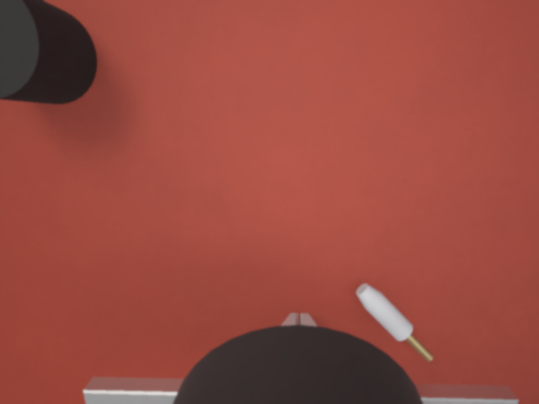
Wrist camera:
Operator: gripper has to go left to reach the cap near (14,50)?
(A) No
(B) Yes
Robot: B
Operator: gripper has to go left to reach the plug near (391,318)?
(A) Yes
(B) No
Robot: B
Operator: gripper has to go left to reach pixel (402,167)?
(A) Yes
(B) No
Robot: B
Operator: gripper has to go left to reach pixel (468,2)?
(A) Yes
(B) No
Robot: B
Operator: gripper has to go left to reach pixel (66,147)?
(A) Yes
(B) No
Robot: A
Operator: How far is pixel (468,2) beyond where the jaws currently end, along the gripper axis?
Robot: 13 millimeters
